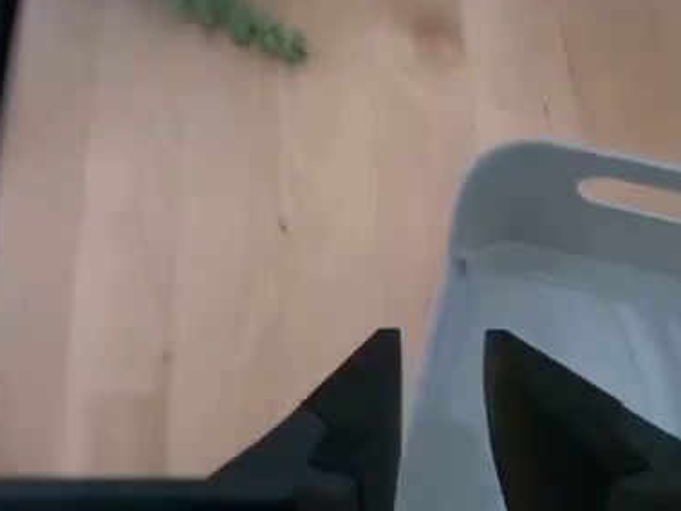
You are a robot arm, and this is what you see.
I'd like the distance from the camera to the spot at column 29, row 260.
28.7cm
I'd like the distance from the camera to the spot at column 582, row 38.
28.7cm
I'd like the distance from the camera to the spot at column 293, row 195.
28.0cm
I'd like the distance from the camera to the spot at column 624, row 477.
5.6cm
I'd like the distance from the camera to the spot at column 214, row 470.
24.4cm
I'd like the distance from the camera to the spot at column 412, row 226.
26.8cm
